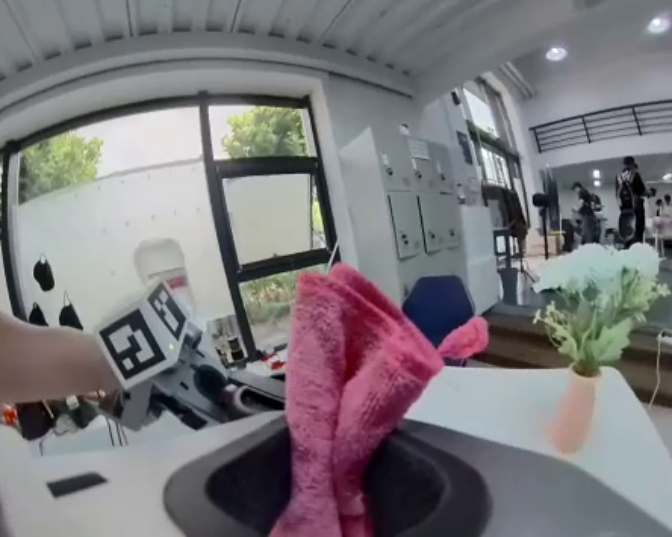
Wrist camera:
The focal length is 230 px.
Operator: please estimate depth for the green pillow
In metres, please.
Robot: There isn't a green pillow in this view.
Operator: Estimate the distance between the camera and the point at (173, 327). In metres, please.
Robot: Depth: 0.19 m.
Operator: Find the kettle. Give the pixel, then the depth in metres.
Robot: I'd need a view that shows the kettle, and this one doesn't.
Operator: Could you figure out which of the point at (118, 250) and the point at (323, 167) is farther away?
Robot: That would be the point at (323, 167).
